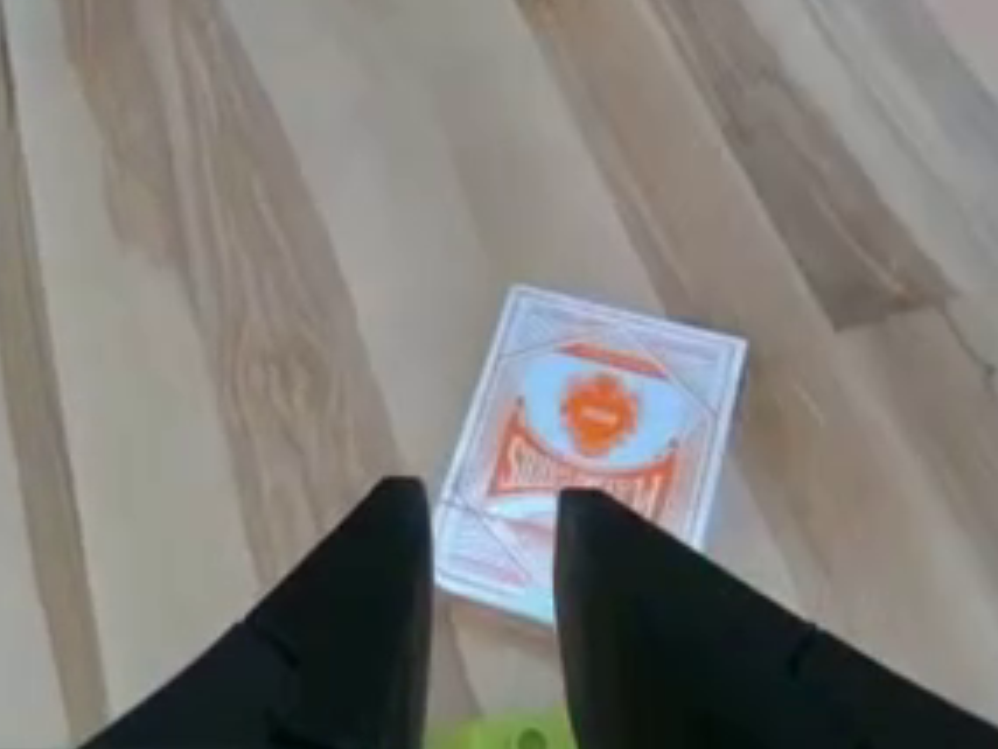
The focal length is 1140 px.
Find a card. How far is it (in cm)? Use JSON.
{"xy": [607, 383], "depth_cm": 30.3}
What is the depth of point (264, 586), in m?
0.302
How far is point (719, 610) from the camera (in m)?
0.077
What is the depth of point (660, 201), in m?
0.356
